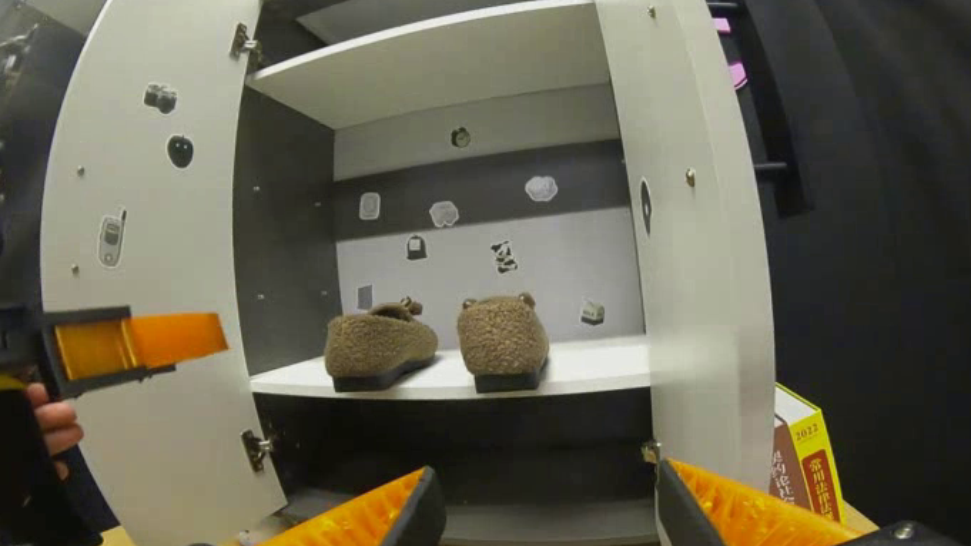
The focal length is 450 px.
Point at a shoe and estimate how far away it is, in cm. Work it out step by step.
Location: (501, 328)
Edges: (461, 349), (546, 338)
Span in pixels = sqrt((546 - 461)**2 + (349 - 338)**2) = 86 px
Actual span ~ 7.2 cm
Distance = focal length * actual span / span in pixels = 450 * 7.2 / 86 = 37.7 cm
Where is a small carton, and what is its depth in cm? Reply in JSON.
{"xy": [804, 482], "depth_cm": 38.6}
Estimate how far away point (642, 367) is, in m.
0.42
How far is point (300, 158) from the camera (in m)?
0.63
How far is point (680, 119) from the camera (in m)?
0.18
